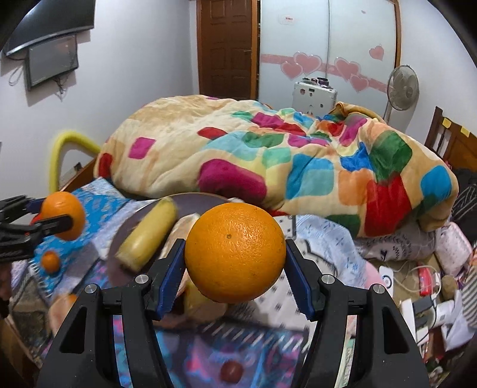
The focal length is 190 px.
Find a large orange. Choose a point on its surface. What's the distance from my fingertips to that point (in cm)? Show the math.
Where the fingertips would meet: pixel (234, 248), depth ≈ 12.9 cm
Large orange: pixel (235, 251), depth ≈ 9.1 cm
Ahead = object depth - fingertip depth = 9.1 - 12.9 = -3.8 cm
Right of the fingertips ≈ 0.0 cm
Down from the fingertips ≈ -0.9 cm
Total distance = sqrt(ahead^2 + right^2 + down^2) = sqrt((-3.8)^2 + 0.0^2 + (-0.9)^2) = 3.9 cm
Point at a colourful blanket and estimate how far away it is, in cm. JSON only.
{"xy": [346, 169], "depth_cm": 41.6}
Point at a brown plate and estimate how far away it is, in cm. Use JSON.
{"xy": [189, 202], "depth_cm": 26.8}
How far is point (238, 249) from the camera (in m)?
0.09
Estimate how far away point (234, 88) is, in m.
2.24
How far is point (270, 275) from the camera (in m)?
0.09
